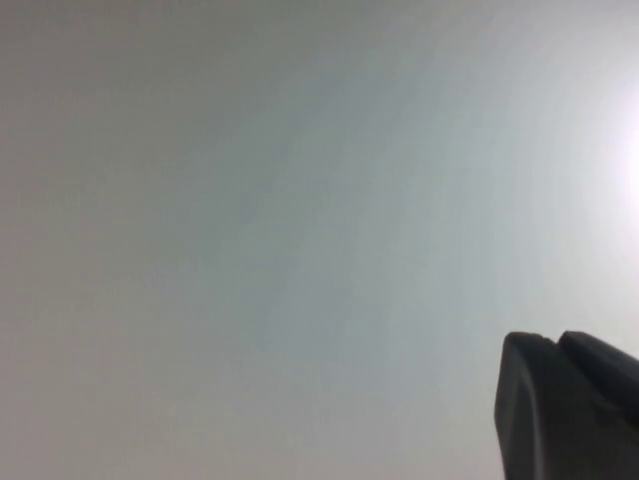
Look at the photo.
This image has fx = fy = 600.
Q1. Guess how far the spot at pixel (439,200) is from the lens.
1. 87.3 cm
2. 266.2 cm
3. 152.4 cm
4. 50.0 cm
A1. 4

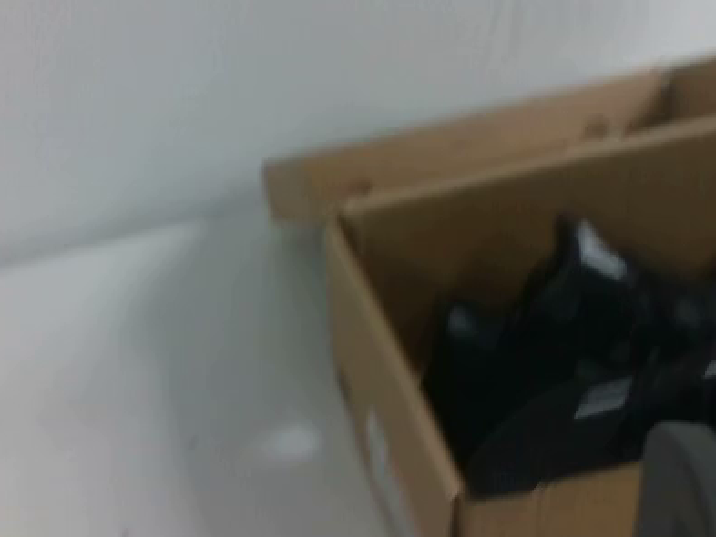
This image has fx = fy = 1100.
Q2. Guess how far the spot at pixel (194,395) is from the lens.
1. 100.3 cm
2. 48.0 cm
3. 144.8 cm
4. 69.4 cm
A2. 4

